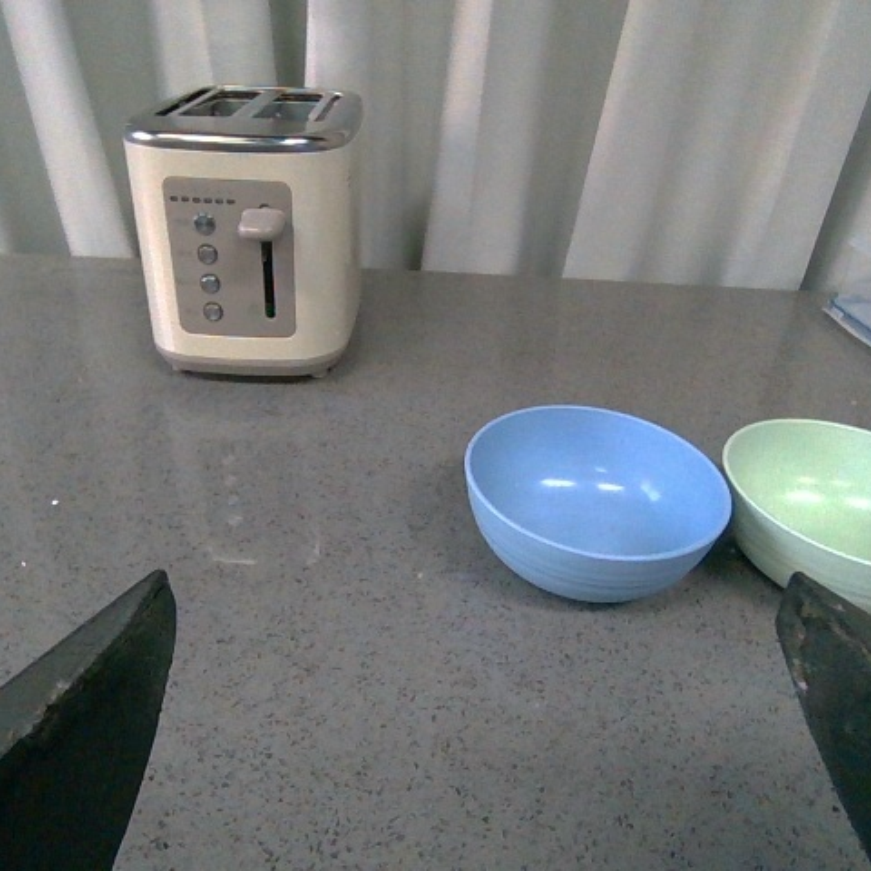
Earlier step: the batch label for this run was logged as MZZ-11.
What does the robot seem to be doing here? Possibly getting ready to handle a bowl
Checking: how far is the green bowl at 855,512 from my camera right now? 41.2 cm
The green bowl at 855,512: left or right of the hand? Right
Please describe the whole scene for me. A cream toaster with a silver top stands on a speckled grey counter in front of pale curtains. A blue bowl and a light green bowl sit next to each other toward the right, with the green one partly out of view. Two dark gripper fingers reach in from the lower corners.
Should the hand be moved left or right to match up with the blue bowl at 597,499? Right
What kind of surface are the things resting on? They are resting on a smooth grey countertop with dark speckles.
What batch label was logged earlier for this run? MZZ-11
